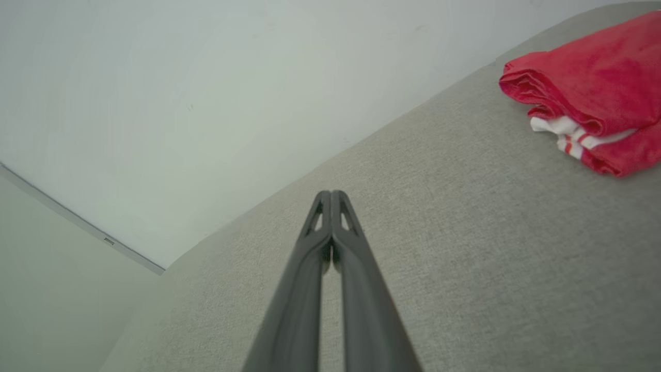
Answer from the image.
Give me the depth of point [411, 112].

41.6 centimetres.

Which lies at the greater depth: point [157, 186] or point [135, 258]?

Point [135, 258].

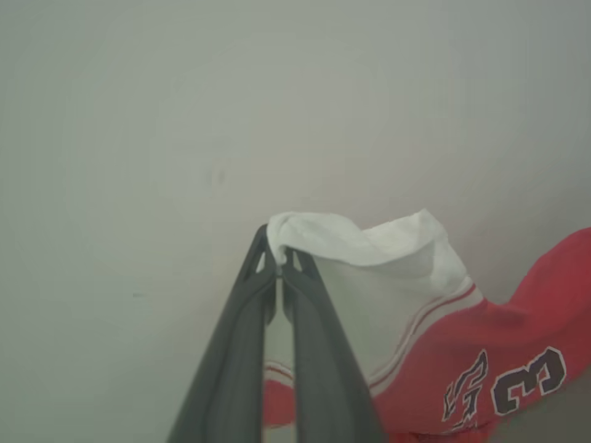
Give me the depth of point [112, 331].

32.0 centimetres.

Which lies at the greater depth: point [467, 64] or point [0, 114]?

Point [467, 64].

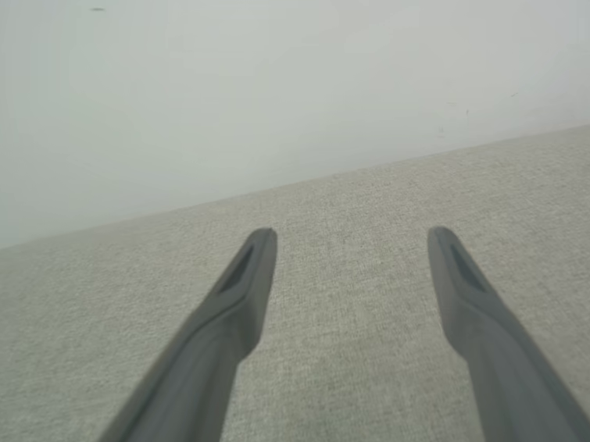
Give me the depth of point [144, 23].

44.2 centimetres.

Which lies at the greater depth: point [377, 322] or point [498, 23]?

Point [498, 23].

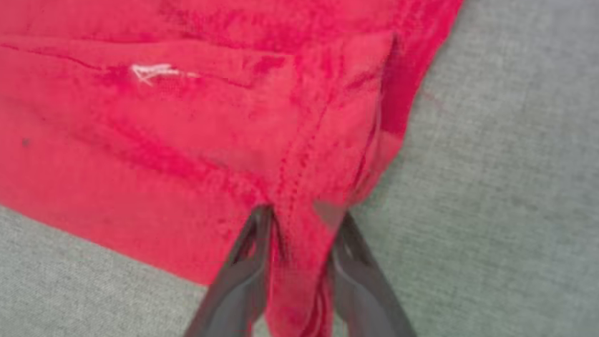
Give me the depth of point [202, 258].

12.2 centimetres.

